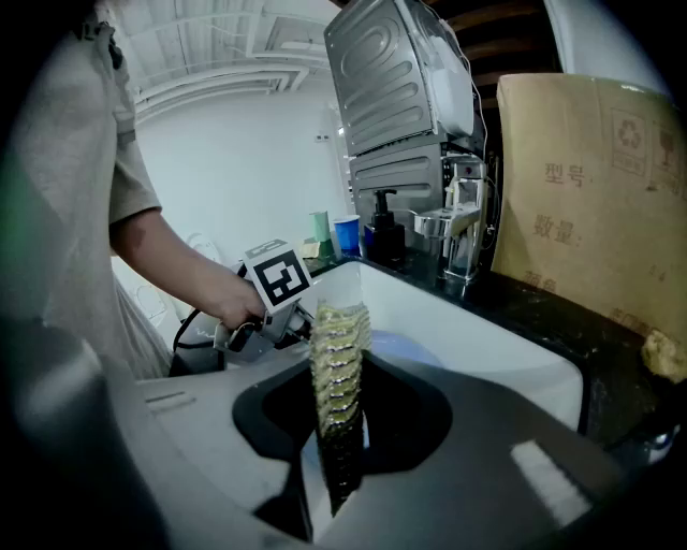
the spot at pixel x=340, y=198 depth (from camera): 94.0 in.
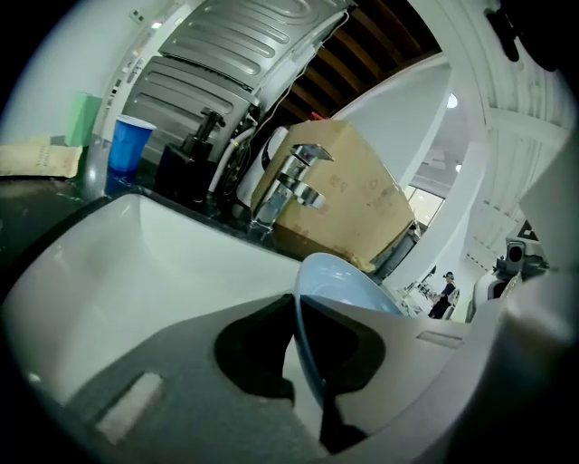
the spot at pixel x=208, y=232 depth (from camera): 7.9 in.
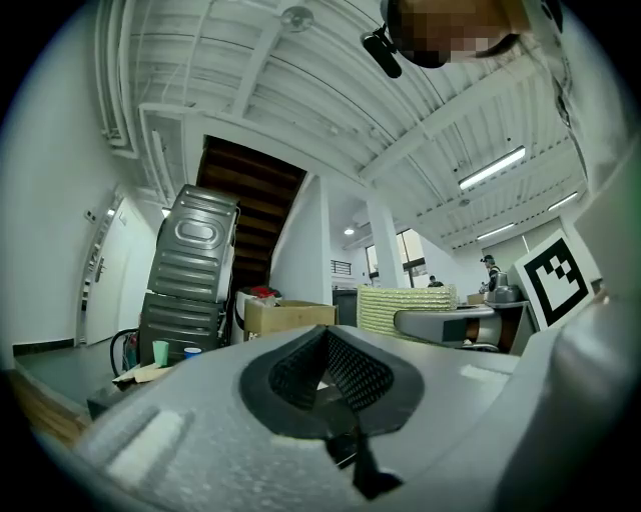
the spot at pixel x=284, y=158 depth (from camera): 58.7 in.
